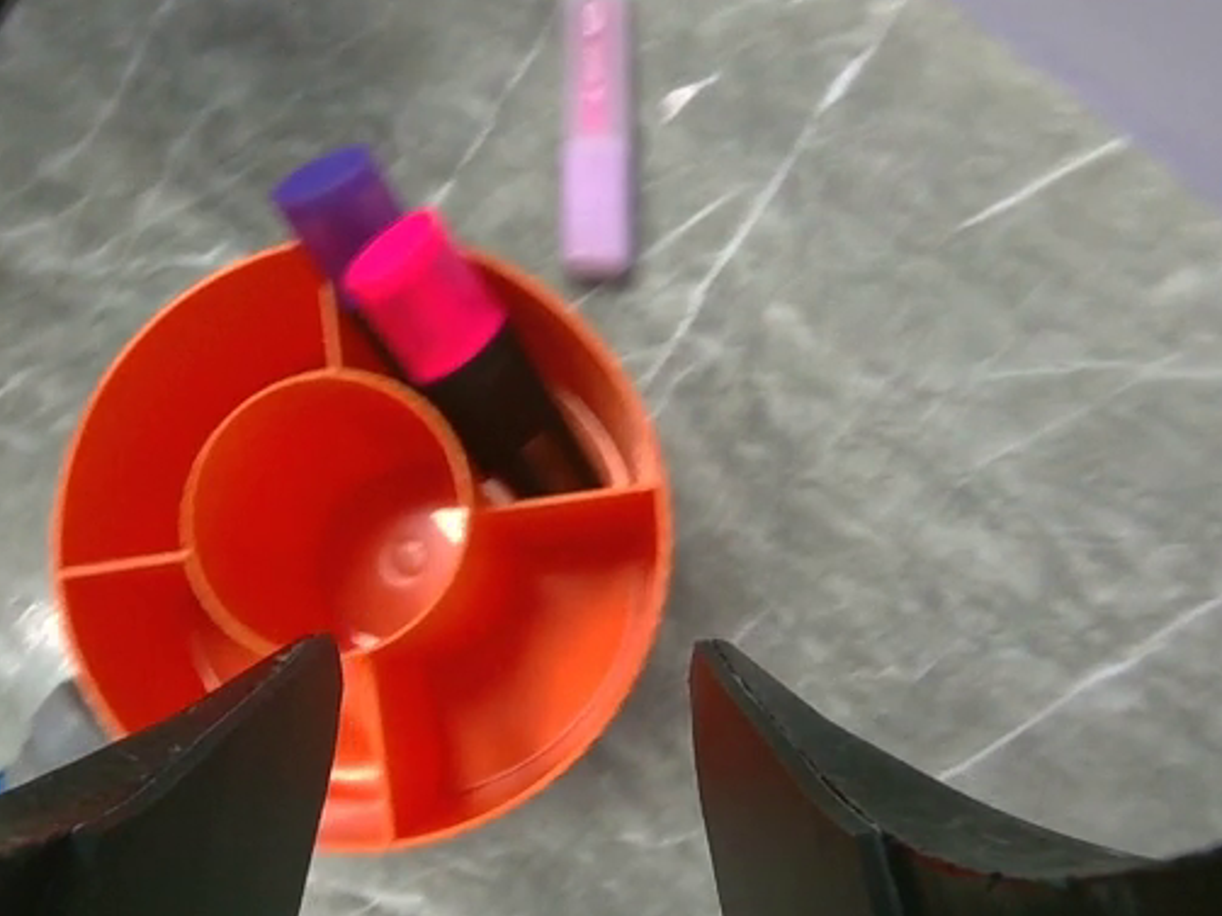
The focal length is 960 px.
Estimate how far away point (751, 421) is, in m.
0.321
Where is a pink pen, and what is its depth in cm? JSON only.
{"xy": [598, 10], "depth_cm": 33.1}
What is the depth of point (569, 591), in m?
0.289
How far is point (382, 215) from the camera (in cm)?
21.4
